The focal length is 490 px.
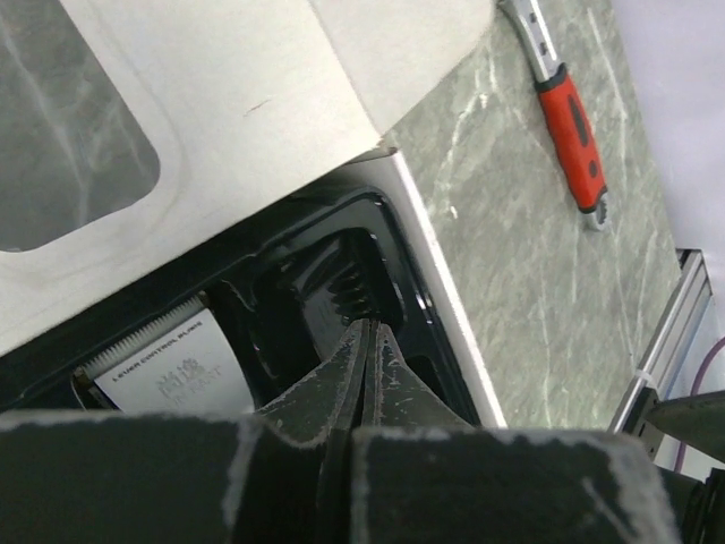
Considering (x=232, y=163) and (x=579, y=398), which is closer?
(x=232, y=163)

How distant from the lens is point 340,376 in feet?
0.321

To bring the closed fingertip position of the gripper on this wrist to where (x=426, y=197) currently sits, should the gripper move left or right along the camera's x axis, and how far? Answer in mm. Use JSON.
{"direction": "right", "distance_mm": 33}

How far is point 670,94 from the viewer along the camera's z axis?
448 mm

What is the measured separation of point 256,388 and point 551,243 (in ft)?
0.860

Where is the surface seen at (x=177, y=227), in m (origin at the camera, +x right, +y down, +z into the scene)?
(-0.049, -0.012, 0.133)

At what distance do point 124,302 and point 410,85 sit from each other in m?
0.107

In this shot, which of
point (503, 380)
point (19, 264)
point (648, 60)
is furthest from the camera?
point (648, 60)

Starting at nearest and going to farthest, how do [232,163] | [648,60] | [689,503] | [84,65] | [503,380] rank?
[232,163]
[84,65]
[503,380]
[689,503]
[648,60]

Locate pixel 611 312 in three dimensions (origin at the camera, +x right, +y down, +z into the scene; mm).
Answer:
(220, 35, 417)

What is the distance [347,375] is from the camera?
0.324 ft

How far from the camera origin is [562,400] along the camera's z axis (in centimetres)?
37.4

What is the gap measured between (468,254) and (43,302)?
228 millimetres

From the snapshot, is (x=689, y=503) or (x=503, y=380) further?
(x=689, y=503)

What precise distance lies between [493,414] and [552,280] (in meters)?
0.168

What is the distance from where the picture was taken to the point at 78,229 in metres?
0.121

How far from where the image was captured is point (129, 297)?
13.5cm

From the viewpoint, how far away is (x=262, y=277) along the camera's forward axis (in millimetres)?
157

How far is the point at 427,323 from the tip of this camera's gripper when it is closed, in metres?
0.055

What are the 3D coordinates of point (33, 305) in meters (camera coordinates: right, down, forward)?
(-0.075, 0.008, 0.115)

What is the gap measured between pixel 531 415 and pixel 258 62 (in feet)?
0.999

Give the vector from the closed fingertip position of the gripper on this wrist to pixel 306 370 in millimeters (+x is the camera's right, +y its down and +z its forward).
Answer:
(-23, 16, 24)

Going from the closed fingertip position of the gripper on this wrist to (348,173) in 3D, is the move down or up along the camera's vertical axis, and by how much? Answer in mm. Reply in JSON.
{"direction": "up", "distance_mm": 54}

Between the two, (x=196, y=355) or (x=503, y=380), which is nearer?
(x=196, y=355)

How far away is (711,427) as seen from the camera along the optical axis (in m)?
0.217

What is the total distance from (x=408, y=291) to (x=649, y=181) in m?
0.380

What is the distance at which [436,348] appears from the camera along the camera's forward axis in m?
0.204
